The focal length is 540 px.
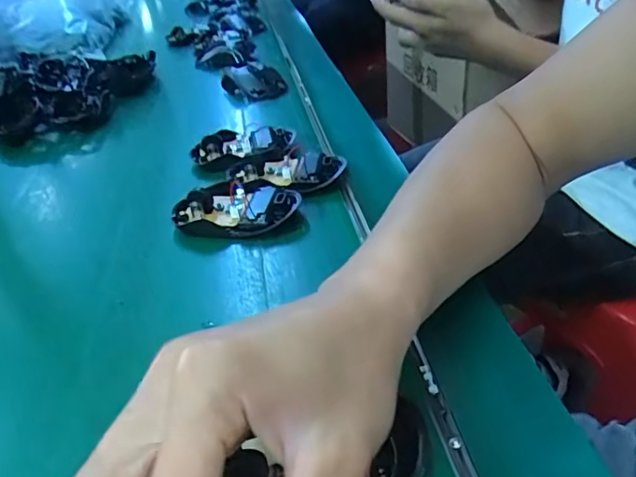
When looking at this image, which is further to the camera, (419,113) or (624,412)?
(419,113)

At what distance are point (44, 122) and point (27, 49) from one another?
0.329 m

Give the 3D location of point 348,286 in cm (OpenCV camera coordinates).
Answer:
(1.2, 2.0, 22.0)

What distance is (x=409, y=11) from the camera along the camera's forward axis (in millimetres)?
571

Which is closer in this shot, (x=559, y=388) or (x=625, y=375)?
(x=625, y=375)

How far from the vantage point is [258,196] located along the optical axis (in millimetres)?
407

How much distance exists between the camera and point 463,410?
44.1cm

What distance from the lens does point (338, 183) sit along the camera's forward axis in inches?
16.90

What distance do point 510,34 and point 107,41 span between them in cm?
71.7

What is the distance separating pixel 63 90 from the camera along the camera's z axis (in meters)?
0.678

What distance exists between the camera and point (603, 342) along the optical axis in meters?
0.681

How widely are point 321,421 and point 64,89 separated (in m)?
0.652

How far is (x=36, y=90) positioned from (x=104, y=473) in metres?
0.607

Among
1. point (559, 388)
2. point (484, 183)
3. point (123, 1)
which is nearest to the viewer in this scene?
point (484, 183)

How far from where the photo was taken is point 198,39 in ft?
2.870

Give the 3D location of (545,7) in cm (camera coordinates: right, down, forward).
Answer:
(37.2, -37.9, 88.7)

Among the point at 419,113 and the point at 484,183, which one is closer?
the point at 484,183

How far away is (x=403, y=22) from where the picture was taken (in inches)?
23.49

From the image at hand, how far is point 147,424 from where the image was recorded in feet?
0.570

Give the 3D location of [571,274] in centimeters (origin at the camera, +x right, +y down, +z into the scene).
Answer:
(31.0, 4.4, 66.3)

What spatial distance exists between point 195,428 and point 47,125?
578 millimetres

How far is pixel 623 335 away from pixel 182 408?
2.183 ft

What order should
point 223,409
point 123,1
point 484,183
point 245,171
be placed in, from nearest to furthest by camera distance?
point 223,409
point 484,183
point 245,171
point 123,1
